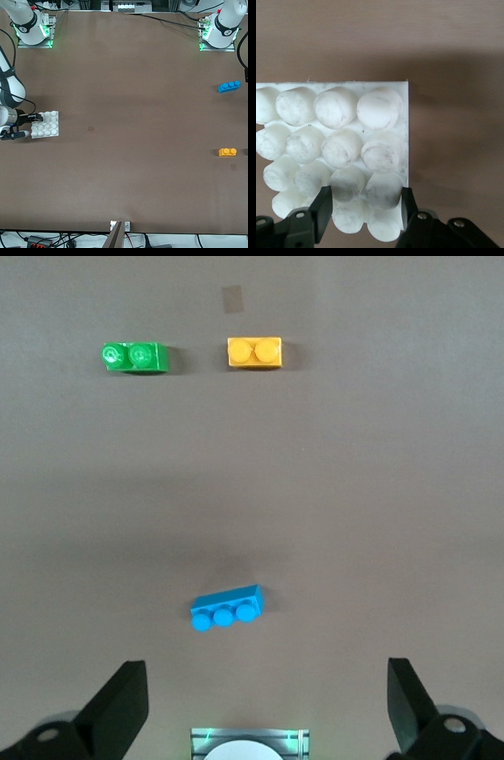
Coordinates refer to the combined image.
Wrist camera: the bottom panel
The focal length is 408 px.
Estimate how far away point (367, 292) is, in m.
0.49
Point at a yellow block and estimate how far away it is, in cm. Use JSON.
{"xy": [254, 352], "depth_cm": 47.5}
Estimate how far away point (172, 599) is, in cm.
61.4
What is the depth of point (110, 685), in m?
0.13
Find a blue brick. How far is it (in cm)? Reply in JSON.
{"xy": [226, 608], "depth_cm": 57.2}
